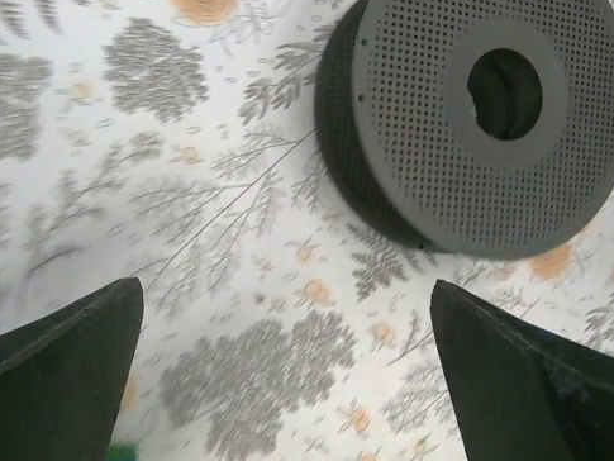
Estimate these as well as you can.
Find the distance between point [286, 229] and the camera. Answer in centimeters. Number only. 32.6
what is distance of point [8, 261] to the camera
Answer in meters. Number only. 0.274
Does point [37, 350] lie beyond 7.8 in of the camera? No.
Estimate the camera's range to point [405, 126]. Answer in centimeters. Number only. 27.6
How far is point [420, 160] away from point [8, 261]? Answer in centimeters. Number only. 24.0
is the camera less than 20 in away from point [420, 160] Yes.
